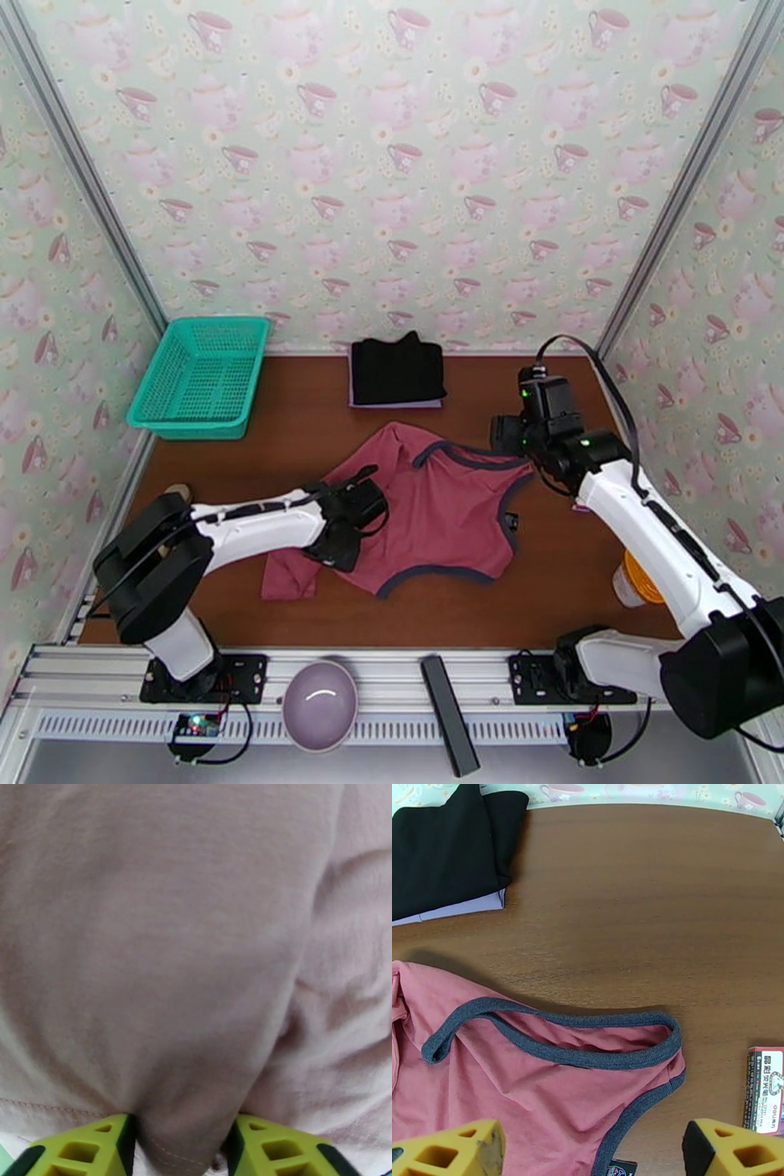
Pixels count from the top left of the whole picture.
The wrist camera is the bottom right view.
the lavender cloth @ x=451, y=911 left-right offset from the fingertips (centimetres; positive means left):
+18.4
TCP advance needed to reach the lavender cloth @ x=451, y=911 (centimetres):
27.7
